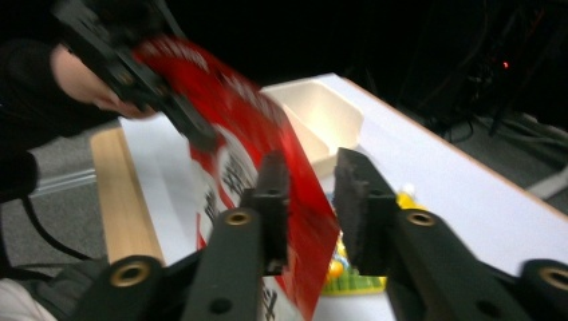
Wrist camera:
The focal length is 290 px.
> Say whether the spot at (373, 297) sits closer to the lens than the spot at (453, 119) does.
yes
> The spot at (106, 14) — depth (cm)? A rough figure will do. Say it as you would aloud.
twenty centimetres
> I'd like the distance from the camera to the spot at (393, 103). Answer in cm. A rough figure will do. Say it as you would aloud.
one hundred sixty centimetres
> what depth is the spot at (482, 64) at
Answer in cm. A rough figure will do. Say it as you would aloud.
one hundred sixty-seven centimetres
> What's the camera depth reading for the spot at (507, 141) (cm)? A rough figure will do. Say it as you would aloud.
one hundred sixty-eight centimetres
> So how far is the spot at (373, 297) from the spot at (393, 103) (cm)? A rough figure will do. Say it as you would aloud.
one hundred forty-six centimetres
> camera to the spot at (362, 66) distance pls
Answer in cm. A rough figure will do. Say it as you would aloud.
one hundred sixty-one centimetres
